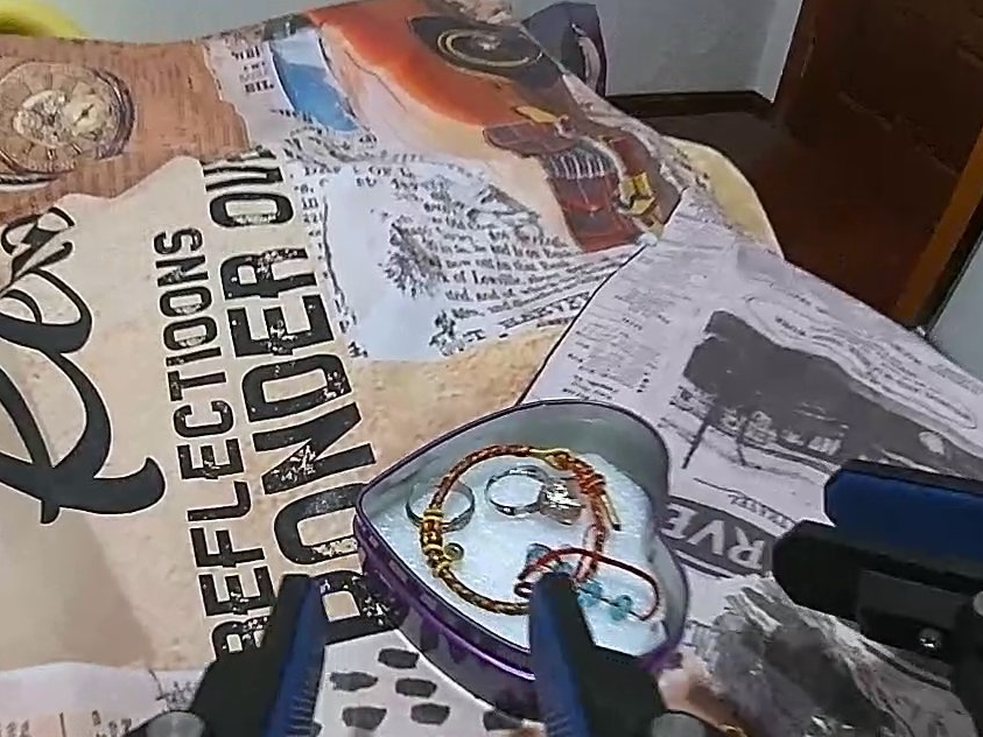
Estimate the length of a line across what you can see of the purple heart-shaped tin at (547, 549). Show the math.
Real size: about 8.9 cm
Endpoints: (394, 614), (668, 499)
Size in the image = sqrt((668 - 394)^2 + (614 - 499)^2) = 297 px
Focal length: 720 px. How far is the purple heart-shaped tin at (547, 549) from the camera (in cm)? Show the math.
Distance = focal length * real size / size in the image = 720 * 8.9 / 297 = 21.6 cm
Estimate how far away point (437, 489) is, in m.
0.221
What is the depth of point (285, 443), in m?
0.263
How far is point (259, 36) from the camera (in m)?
0.693
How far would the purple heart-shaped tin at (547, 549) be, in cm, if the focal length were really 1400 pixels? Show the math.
Distance = focal length * real size / size in the image = 1400 * 8.9 / 297 = 42.0 cm
